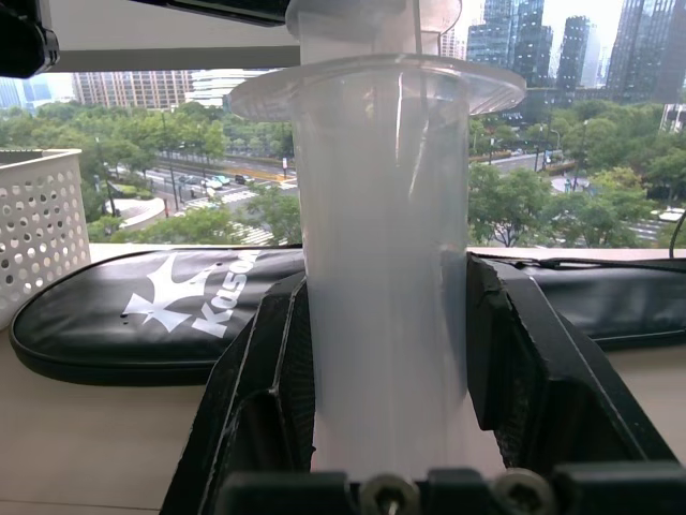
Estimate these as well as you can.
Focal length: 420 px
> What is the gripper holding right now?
A translucent, flanged plastic cylinder
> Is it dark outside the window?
No, it is daylight outside.
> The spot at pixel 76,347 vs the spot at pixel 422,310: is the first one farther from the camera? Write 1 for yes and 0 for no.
1
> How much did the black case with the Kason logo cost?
Can't tell from the photo
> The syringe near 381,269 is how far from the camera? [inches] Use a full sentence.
In this image, the depth of the syringe near 381,269 is roughly 3 inches.
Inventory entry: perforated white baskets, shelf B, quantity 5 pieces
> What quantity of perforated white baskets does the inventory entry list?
5 pieces
